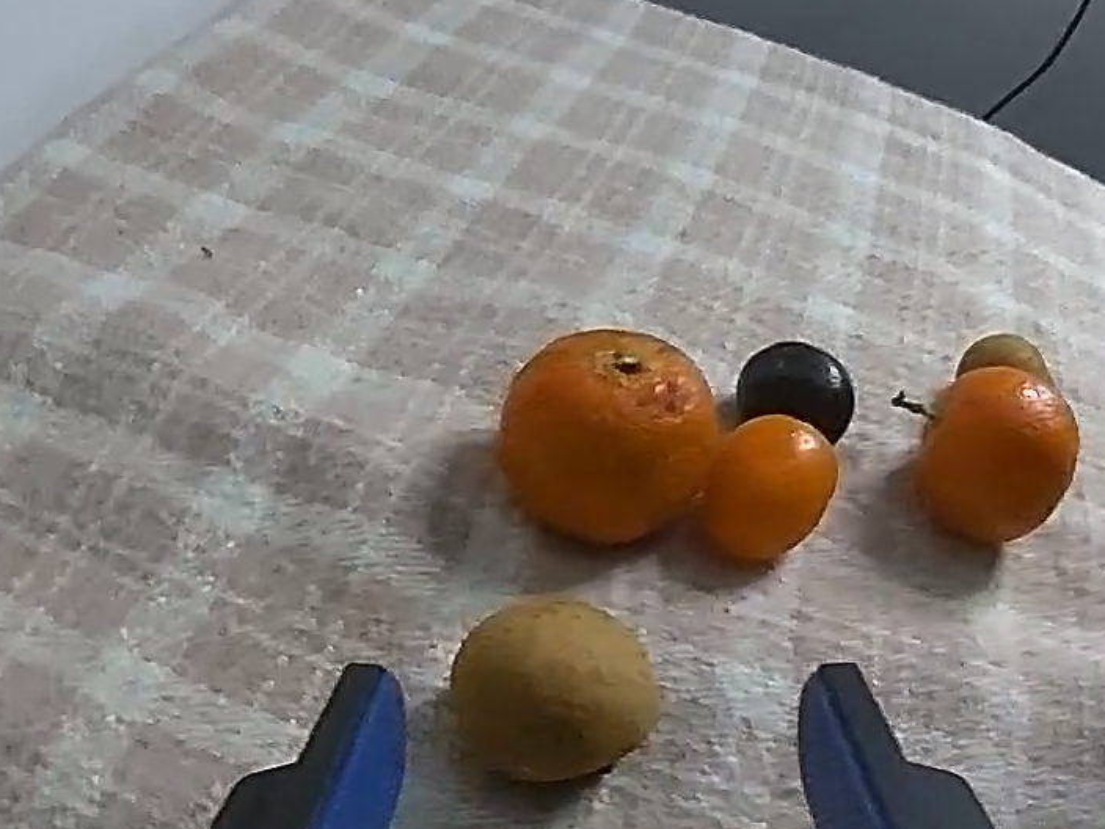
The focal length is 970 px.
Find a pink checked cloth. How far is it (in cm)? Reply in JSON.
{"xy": [306, 212], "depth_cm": 22.3}
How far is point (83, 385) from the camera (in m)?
0.170
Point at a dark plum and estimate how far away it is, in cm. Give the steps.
Pixel: (795, 387)
Edge pixels: (737, 373), (856, 403)
Span in the image = sqrt((856 - 737)**2 + (403 - 373)**2) = 123 px
Real span ~ 2.6 cm
Distance = focal length * real span / span in the image = 970 * 2.6 / 123 = 20.5 cm
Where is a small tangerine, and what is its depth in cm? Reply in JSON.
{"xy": [769, 484], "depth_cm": 17.5}
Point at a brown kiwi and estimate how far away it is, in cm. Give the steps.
Pixel: (553, 688)
Edge pixels: (454, 726), (648, 654)
Span in the image = sqrt((648 - 454)**2 + (726 - 654)**2) = 207 px
Real span ~ 3.0 cm
Distance = focal length * real span / span in the image = 970 * 3.0 / 207 = 14.1 cm
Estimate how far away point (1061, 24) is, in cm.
43.4
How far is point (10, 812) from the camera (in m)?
0.115
